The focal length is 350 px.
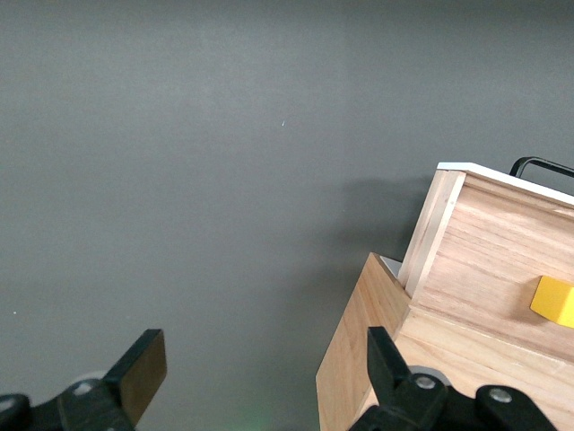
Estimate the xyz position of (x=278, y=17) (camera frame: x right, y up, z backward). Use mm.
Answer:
(-17, 299, -513)

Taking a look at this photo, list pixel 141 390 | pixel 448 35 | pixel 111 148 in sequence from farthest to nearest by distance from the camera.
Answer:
pixel 111 148
pixel 448 35
pixel 141 390

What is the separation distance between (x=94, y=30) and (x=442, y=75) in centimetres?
53.2

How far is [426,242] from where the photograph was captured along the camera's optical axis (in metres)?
0.416

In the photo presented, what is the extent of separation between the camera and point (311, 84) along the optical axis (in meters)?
0.531

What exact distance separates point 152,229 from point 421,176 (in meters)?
0.454

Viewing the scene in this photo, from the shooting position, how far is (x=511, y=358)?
0.385 m

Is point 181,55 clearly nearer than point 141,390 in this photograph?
No

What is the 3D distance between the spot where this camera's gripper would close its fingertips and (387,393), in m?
0.062

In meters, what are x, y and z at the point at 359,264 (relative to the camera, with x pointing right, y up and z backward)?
(0.118, -0.077, -0.592)

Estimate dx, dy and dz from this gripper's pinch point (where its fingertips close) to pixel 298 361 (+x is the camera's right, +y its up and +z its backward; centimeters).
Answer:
(2.6, -19.7, -47.0)

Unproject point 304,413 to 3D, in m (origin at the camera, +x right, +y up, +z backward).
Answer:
(0.028, -0.370, -0.659)

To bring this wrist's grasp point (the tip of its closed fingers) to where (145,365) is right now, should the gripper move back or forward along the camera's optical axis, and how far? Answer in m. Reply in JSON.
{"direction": "back", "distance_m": 0.033}

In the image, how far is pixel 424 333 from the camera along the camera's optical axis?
1.252 ft

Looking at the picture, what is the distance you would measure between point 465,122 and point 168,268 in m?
0.542

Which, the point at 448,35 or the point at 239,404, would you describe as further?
the point at 239,404

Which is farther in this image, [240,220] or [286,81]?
[240,220]

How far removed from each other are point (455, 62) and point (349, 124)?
7.14 inches

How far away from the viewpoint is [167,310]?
618mm

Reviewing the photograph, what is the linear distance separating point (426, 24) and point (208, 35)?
325 millimetres

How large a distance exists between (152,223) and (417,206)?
441 millimetres

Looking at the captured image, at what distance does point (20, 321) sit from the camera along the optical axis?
2.063 ft

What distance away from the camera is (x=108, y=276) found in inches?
23.86

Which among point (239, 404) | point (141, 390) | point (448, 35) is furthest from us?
point (239, 404)

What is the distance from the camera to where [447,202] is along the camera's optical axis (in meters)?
0.395

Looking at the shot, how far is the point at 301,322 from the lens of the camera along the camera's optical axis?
618mm

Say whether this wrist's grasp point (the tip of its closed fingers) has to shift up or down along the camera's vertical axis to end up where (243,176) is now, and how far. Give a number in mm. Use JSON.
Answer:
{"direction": "up", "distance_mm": 132}
